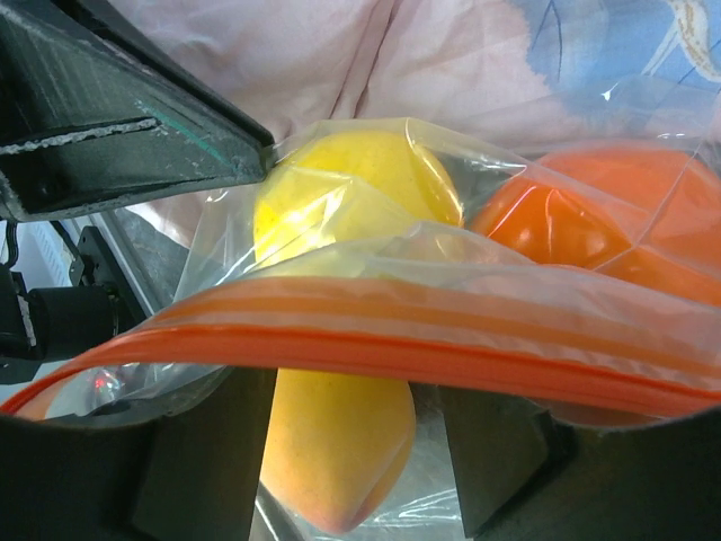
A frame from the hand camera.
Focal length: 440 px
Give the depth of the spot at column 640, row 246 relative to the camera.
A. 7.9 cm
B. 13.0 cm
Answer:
B
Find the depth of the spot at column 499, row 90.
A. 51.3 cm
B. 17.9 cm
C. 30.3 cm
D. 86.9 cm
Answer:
B
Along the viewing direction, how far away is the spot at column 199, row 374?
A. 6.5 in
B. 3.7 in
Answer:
B
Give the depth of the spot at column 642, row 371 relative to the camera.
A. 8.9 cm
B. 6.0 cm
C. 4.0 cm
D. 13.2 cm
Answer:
A
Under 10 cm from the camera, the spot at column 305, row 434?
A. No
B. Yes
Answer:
A
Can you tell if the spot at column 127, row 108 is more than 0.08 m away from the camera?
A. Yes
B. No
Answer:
A
